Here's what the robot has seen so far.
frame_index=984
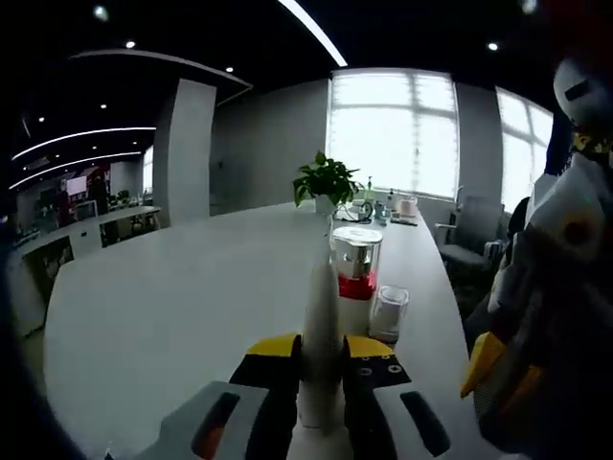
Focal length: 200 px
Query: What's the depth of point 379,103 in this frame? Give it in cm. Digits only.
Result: 202
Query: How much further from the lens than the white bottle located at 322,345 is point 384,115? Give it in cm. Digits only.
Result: 198
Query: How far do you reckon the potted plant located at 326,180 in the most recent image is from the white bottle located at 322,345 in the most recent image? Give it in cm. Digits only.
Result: 108
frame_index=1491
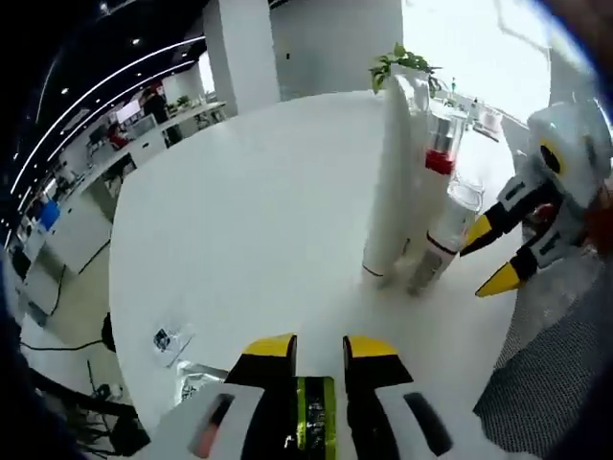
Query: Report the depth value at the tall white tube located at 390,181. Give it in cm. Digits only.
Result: 9
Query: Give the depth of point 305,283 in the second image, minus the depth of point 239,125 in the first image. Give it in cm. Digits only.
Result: -257
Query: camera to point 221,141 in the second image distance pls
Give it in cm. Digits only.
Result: 55
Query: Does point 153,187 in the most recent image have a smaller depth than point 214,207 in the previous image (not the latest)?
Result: yes
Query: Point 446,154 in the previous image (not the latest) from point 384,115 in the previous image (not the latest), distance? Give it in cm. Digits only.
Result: 89
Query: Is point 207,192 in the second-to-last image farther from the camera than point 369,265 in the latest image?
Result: yes
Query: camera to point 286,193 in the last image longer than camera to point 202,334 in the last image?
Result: yes
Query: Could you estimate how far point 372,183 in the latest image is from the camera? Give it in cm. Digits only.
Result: 32
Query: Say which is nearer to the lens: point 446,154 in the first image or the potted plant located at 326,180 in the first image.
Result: potted plant located at 326,180 in the first image
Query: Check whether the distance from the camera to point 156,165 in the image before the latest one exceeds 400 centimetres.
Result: no
